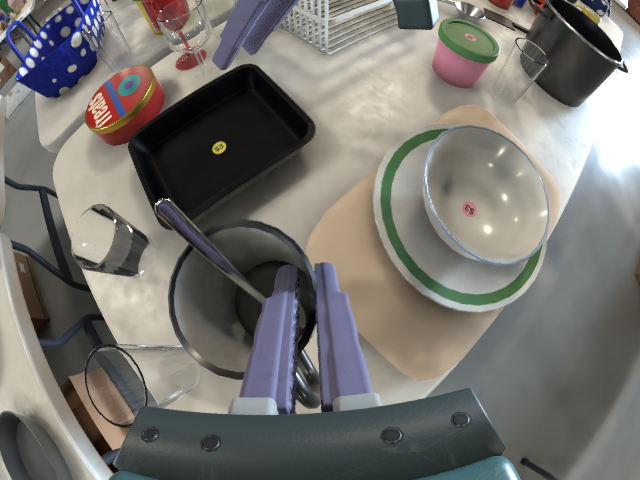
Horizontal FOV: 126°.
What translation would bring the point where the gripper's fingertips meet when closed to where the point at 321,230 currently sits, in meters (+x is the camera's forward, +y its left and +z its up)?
(0.166, -0.009, 0.032)

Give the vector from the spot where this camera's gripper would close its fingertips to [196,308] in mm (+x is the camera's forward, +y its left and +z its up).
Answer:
(-8, 65, -19)

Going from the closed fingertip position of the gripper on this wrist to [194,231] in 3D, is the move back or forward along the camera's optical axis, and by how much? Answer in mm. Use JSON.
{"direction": "back", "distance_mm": 31}

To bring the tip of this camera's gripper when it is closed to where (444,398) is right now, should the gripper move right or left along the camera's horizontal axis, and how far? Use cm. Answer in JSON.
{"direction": "right", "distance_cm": 3.5}

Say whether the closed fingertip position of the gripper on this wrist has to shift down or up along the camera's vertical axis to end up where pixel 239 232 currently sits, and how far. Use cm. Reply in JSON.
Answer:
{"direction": "up", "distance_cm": 2.5}

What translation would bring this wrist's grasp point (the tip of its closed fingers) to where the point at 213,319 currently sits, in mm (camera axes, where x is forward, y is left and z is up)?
(9, 61, -30)

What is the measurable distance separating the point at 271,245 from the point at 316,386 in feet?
0.30

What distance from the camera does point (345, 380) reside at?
76 millimetres

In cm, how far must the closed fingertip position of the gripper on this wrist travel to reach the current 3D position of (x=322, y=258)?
15.7

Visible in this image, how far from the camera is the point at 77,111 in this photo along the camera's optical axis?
0.44 metres

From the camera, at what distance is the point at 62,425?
27.9 cm

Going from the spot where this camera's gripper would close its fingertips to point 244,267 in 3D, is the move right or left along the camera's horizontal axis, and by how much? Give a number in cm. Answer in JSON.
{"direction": "left", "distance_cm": 4.9}

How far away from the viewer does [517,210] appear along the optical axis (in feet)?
0.98

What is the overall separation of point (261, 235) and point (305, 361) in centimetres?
9.2

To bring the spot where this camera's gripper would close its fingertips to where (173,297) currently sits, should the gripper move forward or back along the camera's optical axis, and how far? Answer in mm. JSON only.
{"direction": "back", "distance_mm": 30}

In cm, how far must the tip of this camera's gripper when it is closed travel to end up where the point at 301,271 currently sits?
5.6

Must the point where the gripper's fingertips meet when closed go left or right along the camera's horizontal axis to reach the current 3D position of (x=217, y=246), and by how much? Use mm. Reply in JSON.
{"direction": "left", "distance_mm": 51}

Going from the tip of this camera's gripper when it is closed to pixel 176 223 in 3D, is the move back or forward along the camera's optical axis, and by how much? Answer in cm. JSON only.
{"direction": "back", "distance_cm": 3.8}

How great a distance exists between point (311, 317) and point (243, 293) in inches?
4.24

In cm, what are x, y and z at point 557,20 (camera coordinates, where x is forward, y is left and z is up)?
(30.6, -45.2, 41.8)
